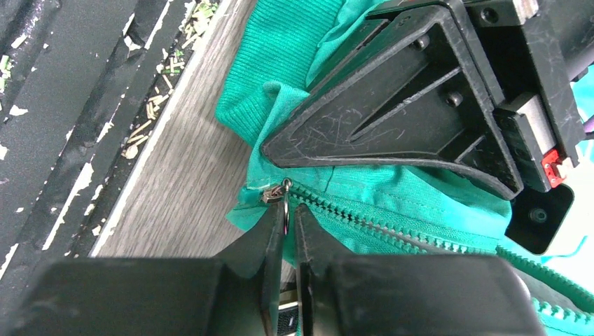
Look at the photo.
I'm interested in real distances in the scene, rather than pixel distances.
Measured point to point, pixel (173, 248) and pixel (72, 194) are 53 mm apart.
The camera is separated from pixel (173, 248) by 158 mm.
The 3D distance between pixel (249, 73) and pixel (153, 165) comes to 64 mm.
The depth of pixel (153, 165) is 143 mm.
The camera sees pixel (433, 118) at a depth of 123 mm.
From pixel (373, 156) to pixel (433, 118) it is 29 mm.
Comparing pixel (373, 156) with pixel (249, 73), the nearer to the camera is pixel (373, 156).
